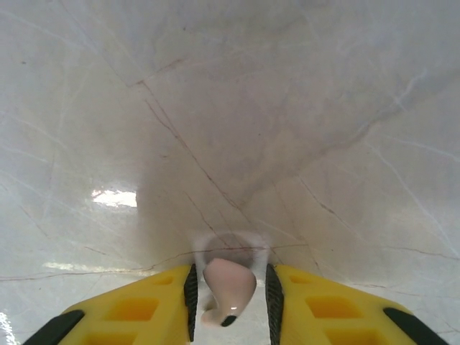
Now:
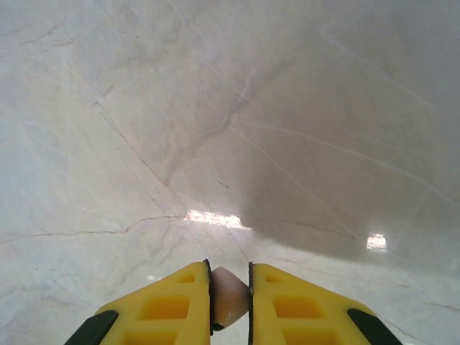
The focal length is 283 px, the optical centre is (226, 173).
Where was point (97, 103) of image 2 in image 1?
[141, 82]
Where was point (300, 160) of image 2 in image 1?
[435, 183]
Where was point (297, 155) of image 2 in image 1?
[434, 178]
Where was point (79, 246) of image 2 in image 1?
[50, 294]
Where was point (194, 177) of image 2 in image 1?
[288, 199]
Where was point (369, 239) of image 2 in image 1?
out of view
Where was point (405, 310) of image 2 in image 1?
out of view
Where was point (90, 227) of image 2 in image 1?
[81, 267]
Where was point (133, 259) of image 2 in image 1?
hidden
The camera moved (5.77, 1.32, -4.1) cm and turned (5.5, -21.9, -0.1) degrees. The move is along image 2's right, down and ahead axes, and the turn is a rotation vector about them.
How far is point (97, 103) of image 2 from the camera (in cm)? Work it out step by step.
Match in image 1: (141, 82)
Lens distortion: small
Corrected for the turn = (141, 82) rotated by (-5.5, 21.9, 0.1) degrees = (253, 114)
Parallax in x = 253 − 97 = 156 px
Pixels from centre = 253 − 226 = 27 px
Depth = (focal length × move right − pixels from centre × move ahead) ÷ parallax = (283 × 5.77 − 27 × (-4.1)) ÷ 156 = (1632.91 − (-110.7)) ÷ 156 = 1743.61 ÷ 156 = 11.2 cm
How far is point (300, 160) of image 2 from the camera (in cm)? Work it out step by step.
Match in image 1: (435, 183)
Lens distortion: small
Corrected for the turn = (435, 183) rotated by (-5.5, 21.9, 0.1) degrees = (690, 224)
Parallax in x = 690 − 300 = 390 px
Pixels from centre = 690 − 226 = 464 px
Depth = (focal length × move right − pixels from centre × move ahead) ÷ parallax = (283 × 5.77 − 464 × (-4.1)) ÷ 390 = (1632.91 − (-1902.4)) ÷ 390 = 3535.31 ÷ 390 = 9.1 cm
